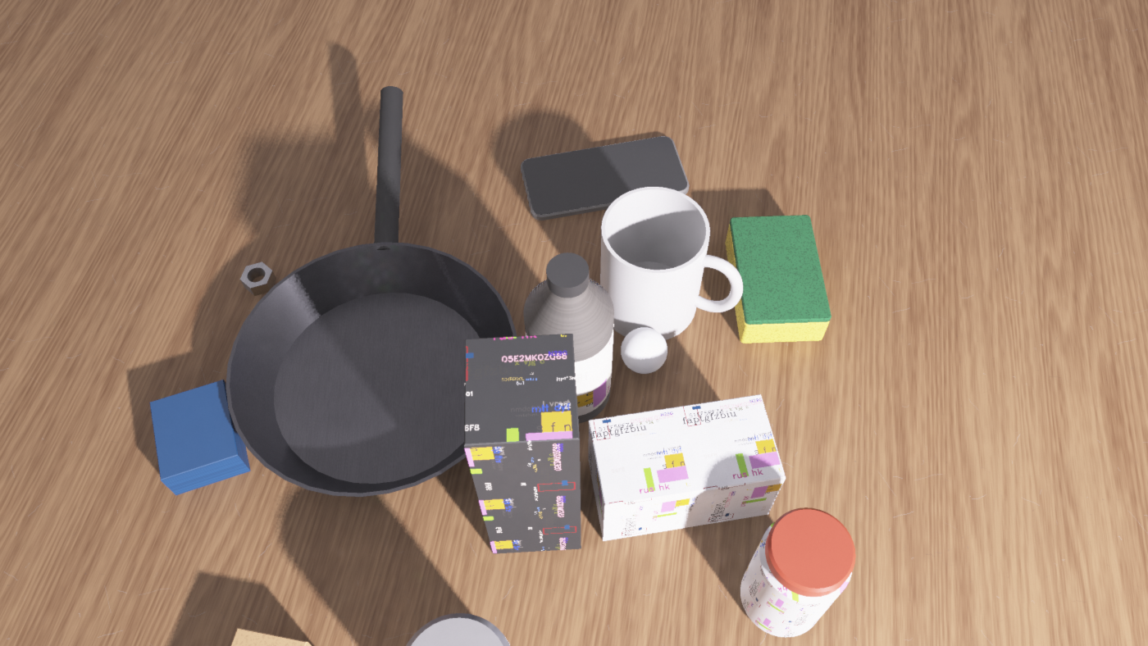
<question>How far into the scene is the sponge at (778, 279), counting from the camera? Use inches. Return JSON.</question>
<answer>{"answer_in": 32.0}</answer>
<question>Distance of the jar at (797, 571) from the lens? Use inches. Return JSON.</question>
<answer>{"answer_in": 23.5}</answer>
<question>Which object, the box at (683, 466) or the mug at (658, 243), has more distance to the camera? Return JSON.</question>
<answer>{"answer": "mug"}</answer>
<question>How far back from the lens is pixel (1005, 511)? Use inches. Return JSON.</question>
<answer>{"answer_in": 29.1}</answer>
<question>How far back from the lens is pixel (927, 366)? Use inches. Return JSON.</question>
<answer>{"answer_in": 31.8}</answer>
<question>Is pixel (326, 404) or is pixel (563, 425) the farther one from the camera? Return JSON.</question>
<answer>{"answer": "pixel (326, 404)"}</answer>
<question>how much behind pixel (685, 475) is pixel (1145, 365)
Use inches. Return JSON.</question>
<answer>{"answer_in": 5.2}</answer>
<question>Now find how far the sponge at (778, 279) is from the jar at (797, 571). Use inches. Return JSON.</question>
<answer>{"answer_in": 11.6}</answer>
